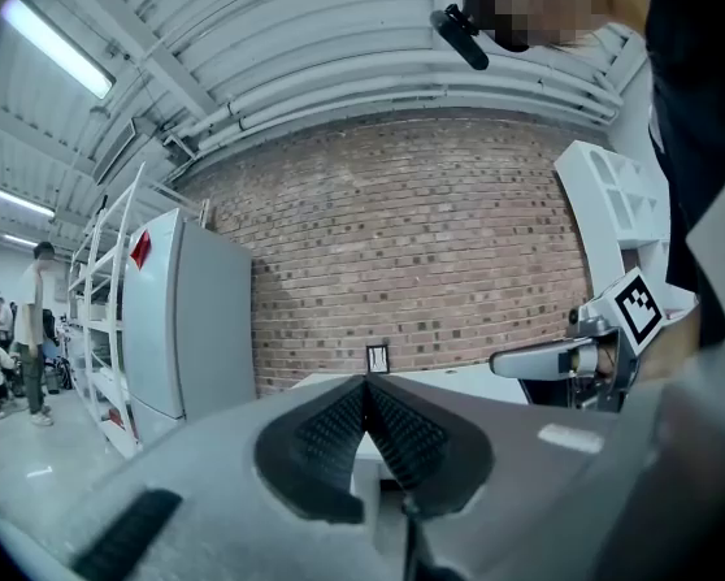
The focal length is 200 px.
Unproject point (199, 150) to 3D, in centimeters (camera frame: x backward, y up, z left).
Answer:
(-118.7, 123.7, 144.7)

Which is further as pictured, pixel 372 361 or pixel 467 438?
pixel 372 361

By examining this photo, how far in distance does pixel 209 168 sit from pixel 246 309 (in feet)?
5.142

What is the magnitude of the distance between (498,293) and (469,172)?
75.7 cm

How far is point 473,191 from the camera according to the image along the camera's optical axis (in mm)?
1007

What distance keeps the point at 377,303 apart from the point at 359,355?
29.9cm

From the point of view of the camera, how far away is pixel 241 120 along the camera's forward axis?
1043 millimetres

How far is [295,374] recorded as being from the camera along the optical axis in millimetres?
1082

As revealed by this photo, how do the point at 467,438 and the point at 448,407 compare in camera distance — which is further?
the point at 448,407

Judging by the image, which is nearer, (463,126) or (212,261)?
(212,261)

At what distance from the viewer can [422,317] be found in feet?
3.283

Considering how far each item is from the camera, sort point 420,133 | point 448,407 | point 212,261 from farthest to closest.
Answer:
point 420,133 → point 212,261 → point 448,407

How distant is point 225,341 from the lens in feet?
2.852

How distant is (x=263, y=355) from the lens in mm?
1128

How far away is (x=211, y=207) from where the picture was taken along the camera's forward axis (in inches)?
52.50

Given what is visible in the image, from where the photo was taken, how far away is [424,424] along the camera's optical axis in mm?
63

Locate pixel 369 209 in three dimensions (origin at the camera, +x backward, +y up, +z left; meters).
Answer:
(-1.101, 0.476, -0.043)

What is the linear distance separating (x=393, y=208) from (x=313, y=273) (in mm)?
599

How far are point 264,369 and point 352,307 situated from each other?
70.0cm

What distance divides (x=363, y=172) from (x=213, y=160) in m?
1.559

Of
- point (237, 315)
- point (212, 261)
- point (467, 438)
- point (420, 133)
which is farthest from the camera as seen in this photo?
point (420, 133)

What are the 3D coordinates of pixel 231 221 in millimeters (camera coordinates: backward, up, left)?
(-1272, 518, 992)

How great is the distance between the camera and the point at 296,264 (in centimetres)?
114.4
